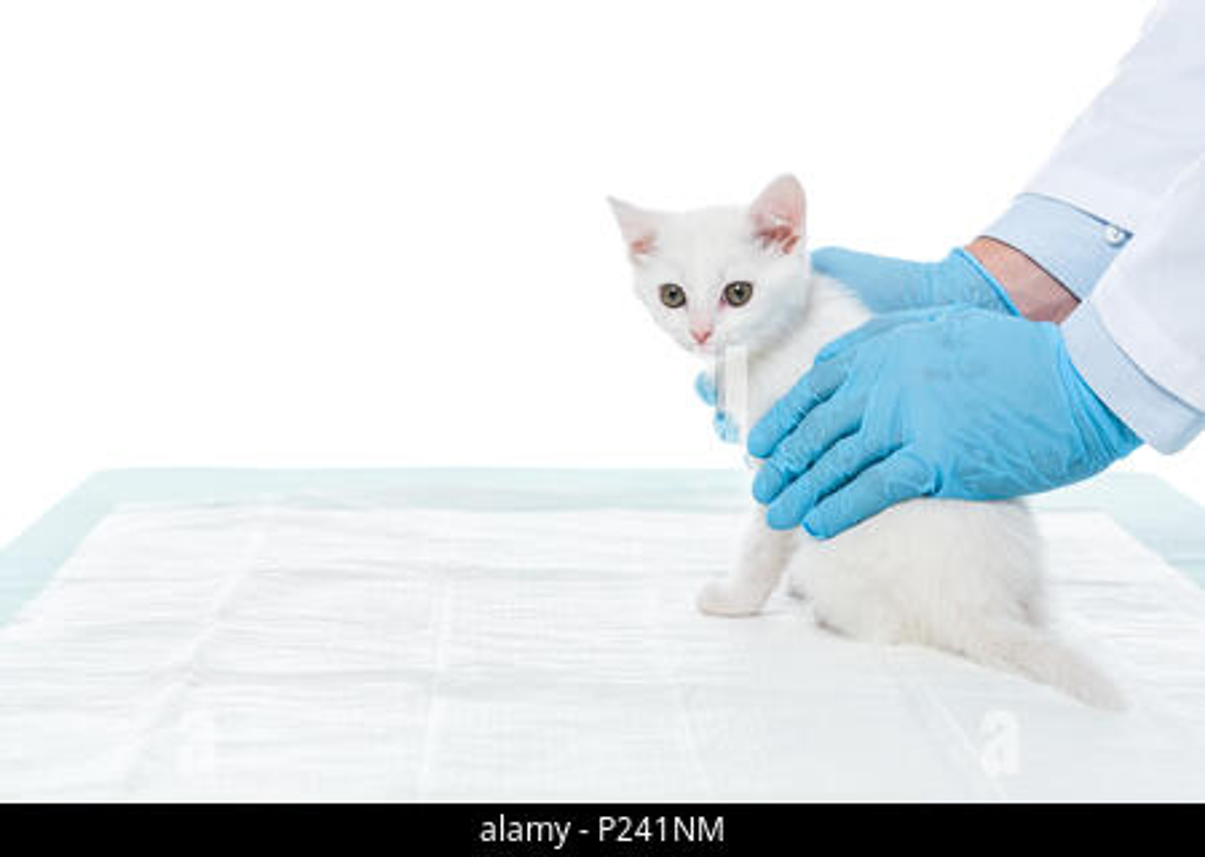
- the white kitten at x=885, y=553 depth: 992 mm.
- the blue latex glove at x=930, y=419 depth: 1001 mm.
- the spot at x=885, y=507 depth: 995 mm.
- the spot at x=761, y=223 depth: 1020 mm.
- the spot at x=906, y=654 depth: 988 mm.
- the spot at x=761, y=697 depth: 927 mm.
